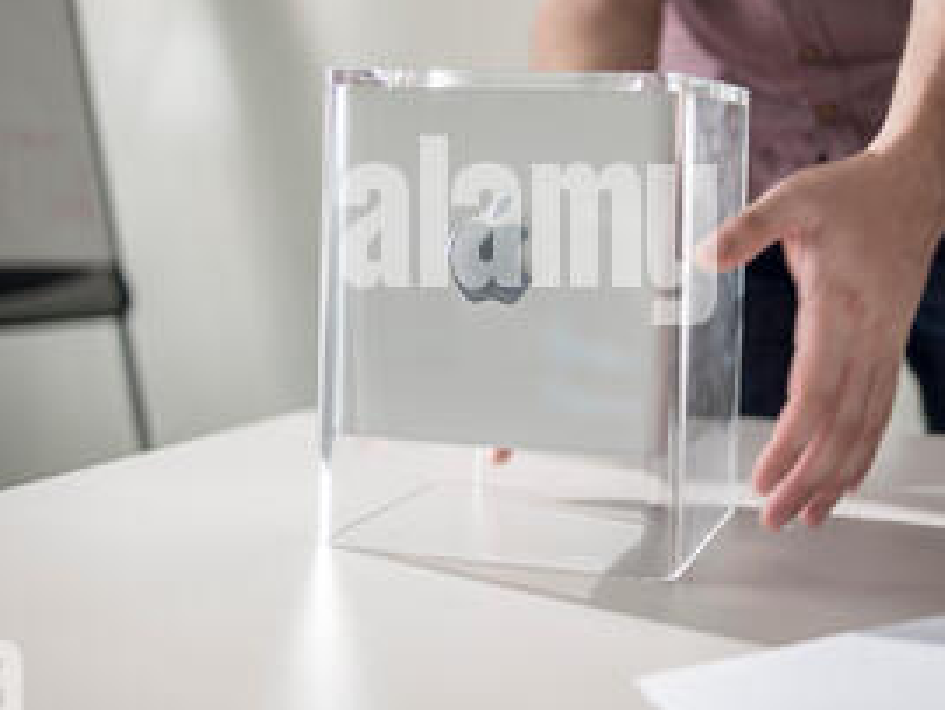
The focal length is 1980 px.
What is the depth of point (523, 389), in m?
0.95
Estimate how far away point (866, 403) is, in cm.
92.5
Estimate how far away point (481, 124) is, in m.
0.94
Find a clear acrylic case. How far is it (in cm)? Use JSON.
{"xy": [530, 316], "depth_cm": 94.3}
